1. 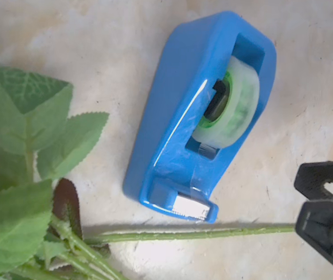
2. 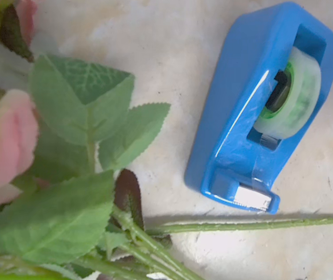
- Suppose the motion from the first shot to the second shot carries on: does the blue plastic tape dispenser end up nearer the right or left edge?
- right
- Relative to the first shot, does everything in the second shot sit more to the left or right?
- right
